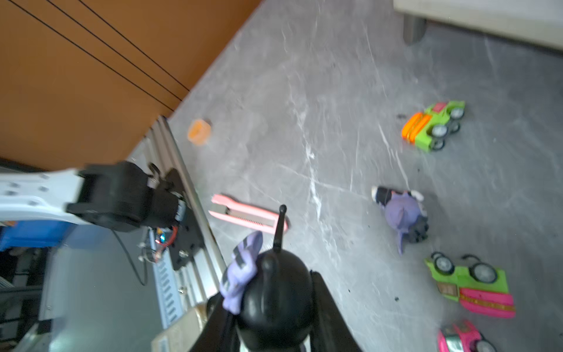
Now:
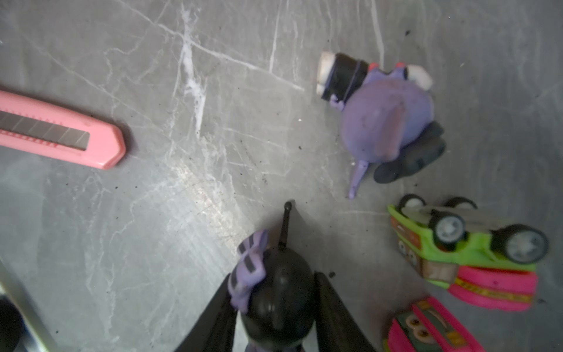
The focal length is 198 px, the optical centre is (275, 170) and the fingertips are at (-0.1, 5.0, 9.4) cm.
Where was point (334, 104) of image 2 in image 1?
[380, 206]
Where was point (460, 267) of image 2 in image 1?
[460, 287]
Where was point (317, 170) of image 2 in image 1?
[379, 238]
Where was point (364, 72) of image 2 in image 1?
[391, 193]
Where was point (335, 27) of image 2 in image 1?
[380, 171]
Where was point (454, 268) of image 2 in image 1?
[454, 287]
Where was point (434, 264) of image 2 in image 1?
[442, 283]
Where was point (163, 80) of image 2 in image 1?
[302, 196]
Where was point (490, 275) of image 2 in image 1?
[476, 291]
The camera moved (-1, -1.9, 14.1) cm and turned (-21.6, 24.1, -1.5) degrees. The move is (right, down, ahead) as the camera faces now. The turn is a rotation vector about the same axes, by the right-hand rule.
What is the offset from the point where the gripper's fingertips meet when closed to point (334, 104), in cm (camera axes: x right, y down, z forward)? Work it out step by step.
In image 1: (380, 206)
Lens distortion: small
Without the rotation = (380, 206) rotated by (21.6, -24.1, 1.5) degrees = (288, 131)
Disparity in x = 288 - 334 = -46 px
Pixels from centre = 288 - 275 = 13 px
Depth = (focal length * move right - pixels from centre * move ahead) / disparity = (198 * (-1) - 13 * 14.1) / (-46) = (-198 - 183.3) / (-46) = -381.3 / (-46) = 8.3 cm
Right of the camera ≈ 2.5 cm
Down from the camera ≈ -2.6 cm
From the fingertips = (right, down, depth) - fingertips = (2.5, -2.6, 8.3) - (-0.1, 5.0, 9.4) = (2.6, -7.6, -1.1) cm
Would closing now pinch that exact spot? no
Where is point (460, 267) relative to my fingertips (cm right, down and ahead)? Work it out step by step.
In image 1: (460, 287)
Lens distortion: small
Without the rotation = (460, 287) rotated by (21.6, -24.1, 1.5) degrees = (330, 189)
Disparity in x = 330 - 460 = -130 px
Pixels from centre = 330 - 275 = 55 px
Depth = (focal length * move right - pixels from centre * move ahead) / disparity = (198 * (-1) - 55 * 14.1) / (-130) = (-198 - 775.5) / (-130) = -973.5 / (-130) = 7.5 cm
Right of the camera ≈ 7.0 cm
Down from the camera ≈ 3.4 cm
From the fingertips = (right, down, depth) - fingertips = (7.0, 3.4, 7.5) - (-0.1, 5.0, 9.4) = (7.1, -1.6, -1.9) cm
Would closing now pinch that exact spot? no
